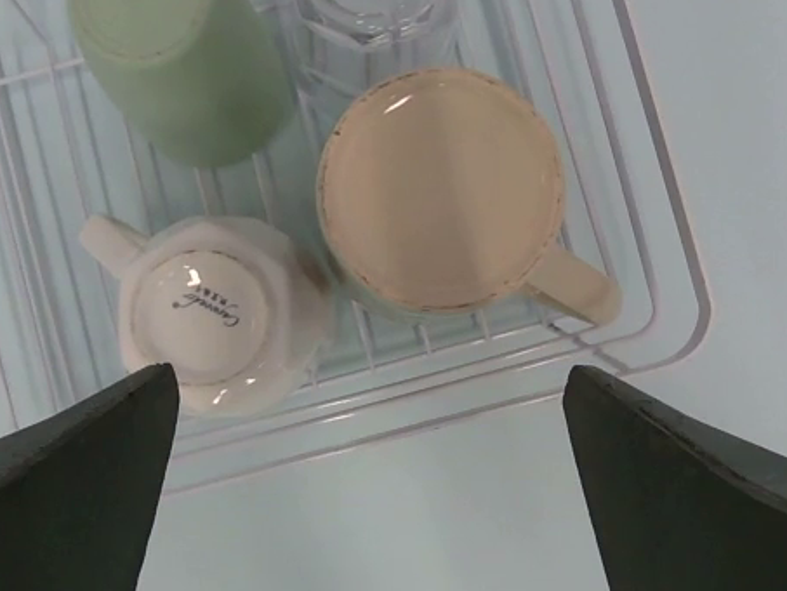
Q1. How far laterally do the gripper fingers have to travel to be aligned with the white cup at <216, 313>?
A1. Just about 5.1 centimetres left.

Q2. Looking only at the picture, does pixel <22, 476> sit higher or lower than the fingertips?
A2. In the picture, pixel <22, 476> appears lower than the fingertips.

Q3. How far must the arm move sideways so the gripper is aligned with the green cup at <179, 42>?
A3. Just about 6.5 centimetres left.

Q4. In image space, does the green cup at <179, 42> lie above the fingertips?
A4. Yes.

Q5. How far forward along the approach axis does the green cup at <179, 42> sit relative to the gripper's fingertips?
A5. 13.3 centimetres along the approach axis.

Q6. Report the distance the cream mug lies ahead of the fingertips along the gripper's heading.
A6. 7.6 centimetres more.

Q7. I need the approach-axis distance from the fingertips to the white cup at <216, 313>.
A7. 5.8 centimetres ahead.

